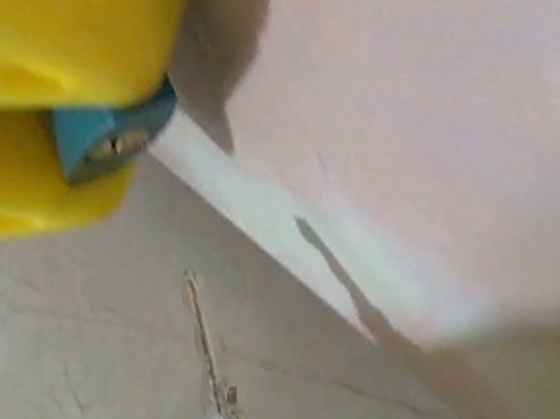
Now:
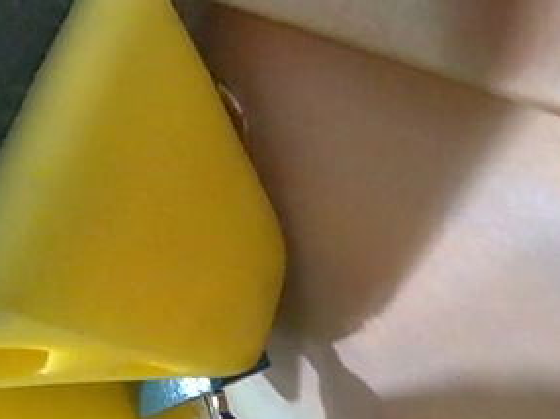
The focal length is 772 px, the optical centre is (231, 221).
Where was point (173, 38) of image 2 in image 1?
out of view
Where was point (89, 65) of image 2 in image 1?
out of view
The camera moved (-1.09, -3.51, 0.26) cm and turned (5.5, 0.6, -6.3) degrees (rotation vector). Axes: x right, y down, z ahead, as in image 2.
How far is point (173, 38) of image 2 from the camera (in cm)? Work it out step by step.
Match in image 1: out of view, so can't triangulate
Depth: about 6.4 cm
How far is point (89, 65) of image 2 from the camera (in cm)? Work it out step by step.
Match in image 1: out of view, so can't triangulate
Depth: about 5.6 cm
